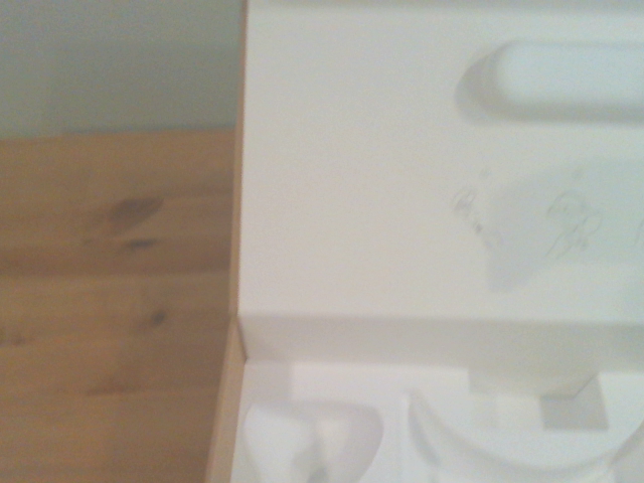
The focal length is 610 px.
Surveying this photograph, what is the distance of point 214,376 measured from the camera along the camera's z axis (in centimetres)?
49.5

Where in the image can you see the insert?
(422, 434)
